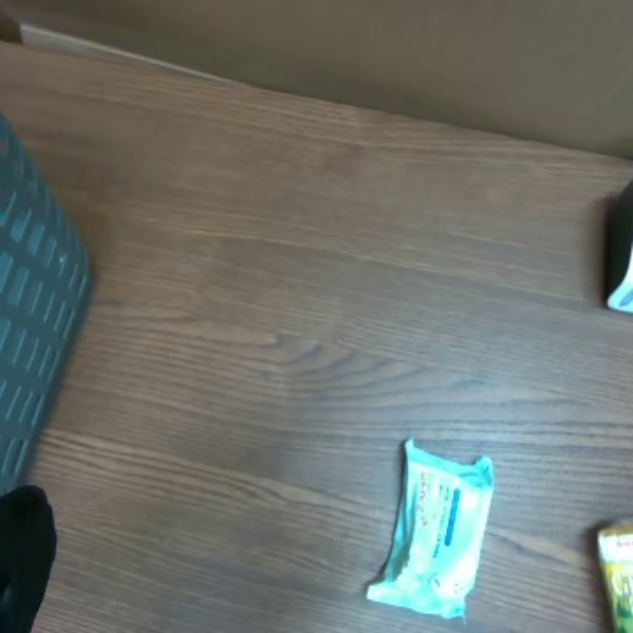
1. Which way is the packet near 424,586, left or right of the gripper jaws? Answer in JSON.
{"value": "right"}
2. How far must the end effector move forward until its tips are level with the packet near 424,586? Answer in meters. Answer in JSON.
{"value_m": 0.226}
